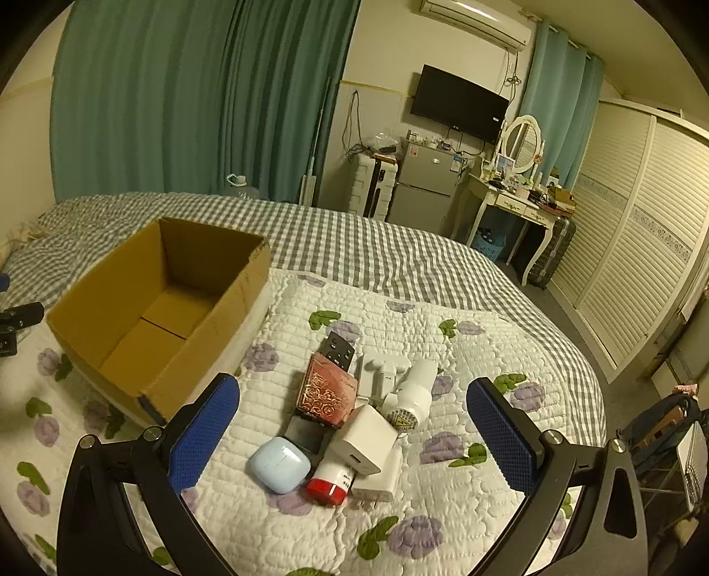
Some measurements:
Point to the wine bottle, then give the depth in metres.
I can't tell, because I don't see any wine bottle.
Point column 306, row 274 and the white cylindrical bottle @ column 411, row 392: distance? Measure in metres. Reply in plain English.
Approximately 0.247 m.
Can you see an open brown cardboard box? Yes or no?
yes
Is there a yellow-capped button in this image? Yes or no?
no
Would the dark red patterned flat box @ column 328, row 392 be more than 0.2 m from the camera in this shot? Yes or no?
yes
